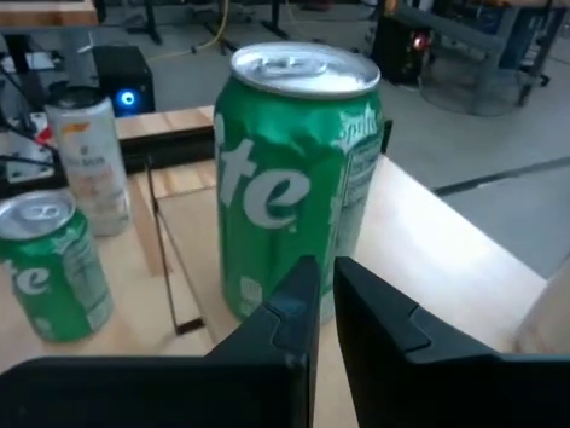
Prompt: Tell me if the Sprite can at [294, 177] is beyond 0.09 m from the camera.
Response: yes

Prompt: what depth is the spot at [88, 155] at
[metres] Digits only.
Response: 0.39

Prompt: For my depth test, please say which of the spot at [85, 62] and the spot at [315, 134] is the farther object.
Response: spot at [85, 62]

